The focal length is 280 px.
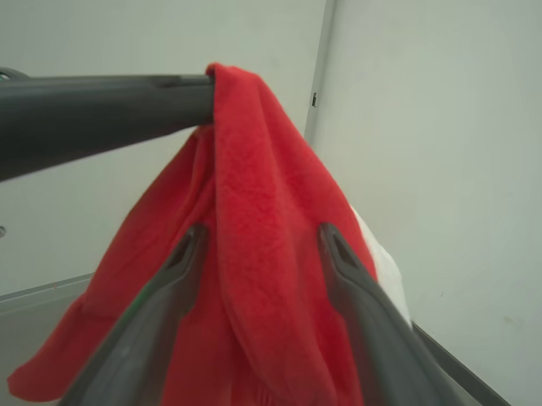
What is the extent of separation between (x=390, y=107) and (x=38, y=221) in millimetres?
822

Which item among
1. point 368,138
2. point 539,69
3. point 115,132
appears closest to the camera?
point 115,132

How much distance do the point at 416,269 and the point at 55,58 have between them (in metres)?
0.87

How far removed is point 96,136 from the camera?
7.5 cm

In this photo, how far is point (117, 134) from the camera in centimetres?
7.8

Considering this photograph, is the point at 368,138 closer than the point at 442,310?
No

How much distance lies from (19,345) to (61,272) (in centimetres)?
17.6

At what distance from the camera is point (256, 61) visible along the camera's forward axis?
0.69m

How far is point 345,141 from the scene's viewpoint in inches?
31.88

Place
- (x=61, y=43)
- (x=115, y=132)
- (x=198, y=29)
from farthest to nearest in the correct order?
(x=198, y=29), (x=61, y=43), (x=115, y=132)

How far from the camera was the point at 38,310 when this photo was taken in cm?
62.0

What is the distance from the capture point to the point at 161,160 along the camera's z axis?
27.51 inches

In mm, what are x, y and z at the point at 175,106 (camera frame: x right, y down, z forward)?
(-29, -29, 86)

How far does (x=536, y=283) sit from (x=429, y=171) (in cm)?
28.3

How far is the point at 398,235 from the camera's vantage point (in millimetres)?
697

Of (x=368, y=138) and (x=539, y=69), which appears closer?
(x=539, y=69)

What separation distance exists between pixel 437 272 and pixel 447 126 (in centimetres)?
31.7

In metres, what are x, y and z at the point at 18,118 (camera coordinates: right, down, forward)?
(-0.059, -0.020, 0.065)

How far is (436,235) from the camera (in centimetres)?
61.1

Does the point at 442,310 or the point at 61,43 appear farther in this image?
the point at 442,310

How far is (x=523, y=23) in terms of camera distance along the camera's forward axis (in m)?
0.43

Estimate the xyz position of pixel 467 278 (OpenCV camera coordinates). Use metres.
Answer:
(0.410, 0.157, 0.563)

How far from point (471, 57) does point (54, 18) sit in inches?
28.78
